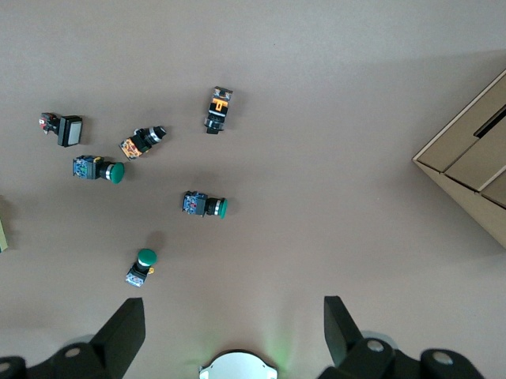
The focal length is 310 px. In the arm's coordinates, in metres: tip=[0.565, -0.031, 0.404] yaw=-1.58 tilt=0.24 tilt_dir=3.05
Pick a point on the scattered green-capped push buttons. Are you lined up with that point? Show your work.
Scattered green-capped push buttons: pixel (205, 204)
Spot straight below the gripper: (250, 144)
Offset right in the image ≈ -0.084 m
Offset up in the image ≈ -0.105 m
Image right, in the arm's axes = (cos(yaw), sin(yaw)) = (cos(-1.58), sin(-1.58)) = (-0.009, -1.000)
Image up, in the arm's axes = (-sin(yaw), cos(yaw)) = (1.000, -0.009)
Move = offset right × image right + offset up × image up = -0.084 × (-0.009, -1.000) + (-0.105) × (1.000, -0.009) = (-0.104, 0.085) m
Target = tip + move = (0.565, -0.031) + (-0.104, 0.085) = (0.461, 0.054) m
Length of the move = √((-0.104)² + 0.085²) = 0.134 m
Lined up (within 0.02 m)? 0.134 ≥ 0.02, so no
